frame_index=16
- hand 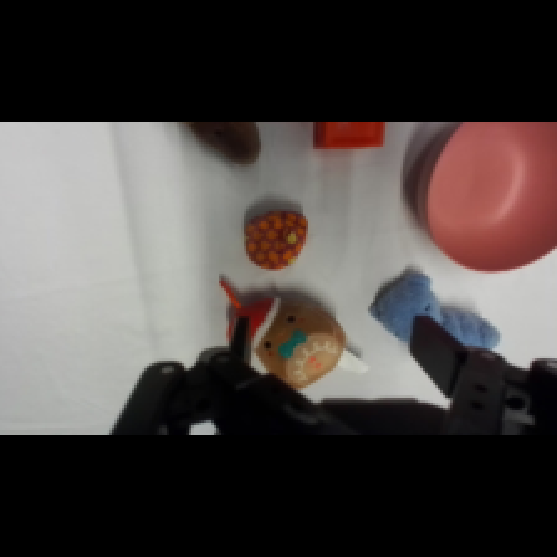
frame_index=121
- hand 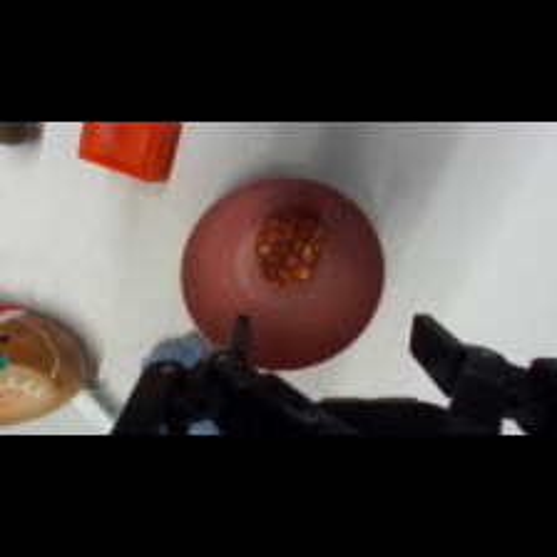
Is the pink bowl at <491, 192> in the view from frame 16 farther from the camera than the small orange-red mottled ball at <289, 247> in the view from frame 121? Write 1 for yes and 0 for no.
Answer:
1
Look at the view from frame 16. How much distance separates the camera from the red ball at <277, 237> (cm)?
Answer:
31.1 centimetres.
